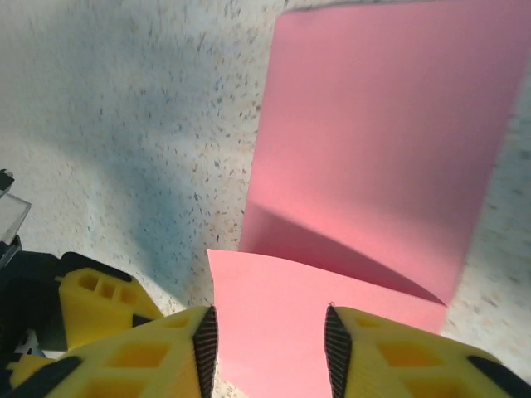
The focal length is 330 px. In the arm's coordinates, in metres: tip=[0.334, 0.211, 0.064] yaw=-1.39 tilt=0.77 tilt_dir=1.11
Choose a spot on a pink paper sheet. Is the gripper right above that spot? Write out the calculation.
Pink paper sheet: pixel (390, 97)
Going straight down, the gripper lands at: (351, 280)
Gap right in the image: about 0.016 m
Gap up in the image: about 0.072 m
Image right, in the arm's axes = (cos(yaw), sin(yaw)) = (cos(-1.39), sin(-1.39)) = (0.180, -0.984)
Image up, in the arm's axes = (-sin(yaw), cos(yaw)) = (0.984, 0.180)
Move = gap right * image right + gap up * image up = 0.016 * (0.180, -0.984) + 0.072 * (0.984, 0.180) = (0.074, -0.003) m
Goal = tip + move = (0.334, 0.211) + (0.074, -0.003) = (0.408, 0.208) m
Distance to move = sqrt(0.074^2 + (-0.003)^2) = 0.074 m
Lined up (within 0.02 m)? 0.074 >= 0.02, so no
